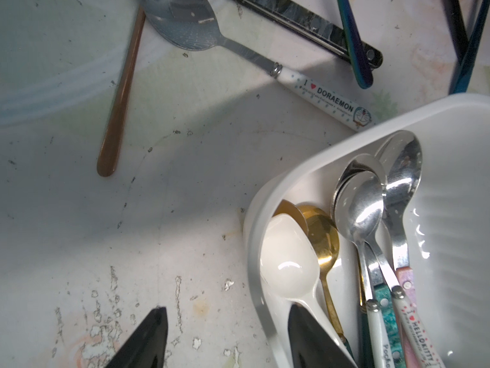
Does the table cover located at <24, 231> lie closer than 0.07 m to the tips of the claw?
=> No
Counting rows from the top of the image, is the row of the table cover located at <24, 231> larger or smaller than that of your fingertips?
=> Smaller
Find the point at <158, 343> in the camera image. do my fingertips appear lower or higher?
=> Higher
